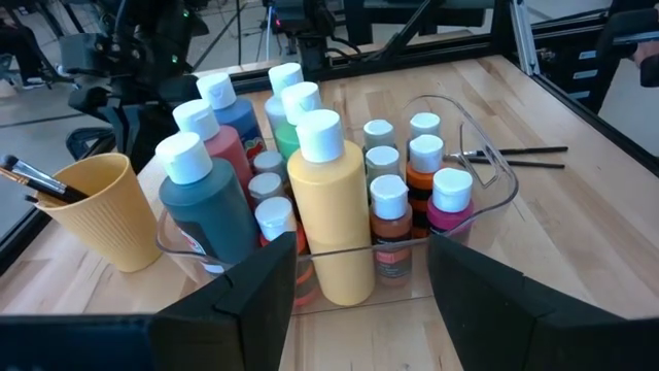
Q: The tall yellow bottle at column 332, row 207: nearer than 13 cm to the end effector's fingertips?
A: yes
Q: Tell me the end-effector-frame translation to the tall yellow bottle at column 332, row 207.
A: left by 1.1 cm, then down by 2.9 cm, then forward by 9.9 cm
